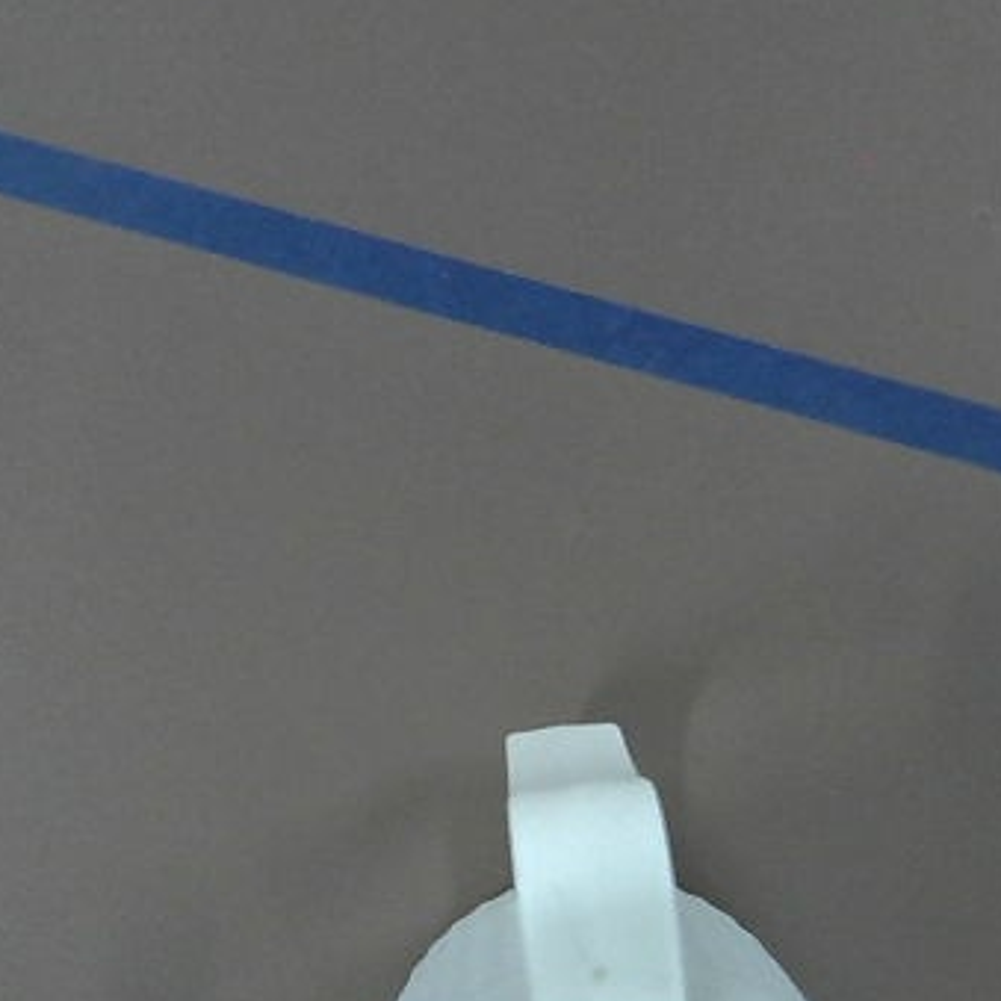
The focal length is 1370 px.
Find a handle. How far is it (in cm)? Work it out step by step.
Location: (592, 863)
Edges: (514, 888), (673, 870)
Size in pixels = sqrt((673 - 514)^2 + (888 - 870)^2) = 160 px
Physical size ≈ 1.9 cm
Depth = focal length * physical size / size in pixels = 1370 * 1.9 / 160 = 16.3 cm
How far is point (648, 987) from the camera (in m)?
0.160
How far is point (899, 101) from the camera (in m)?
0.225
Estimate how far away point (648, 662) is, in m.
0.239
